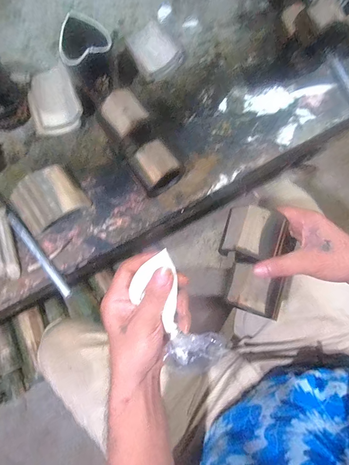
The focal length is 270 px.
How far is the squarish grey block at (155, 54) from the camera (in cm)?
50.1
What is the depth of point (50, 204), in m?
0.428
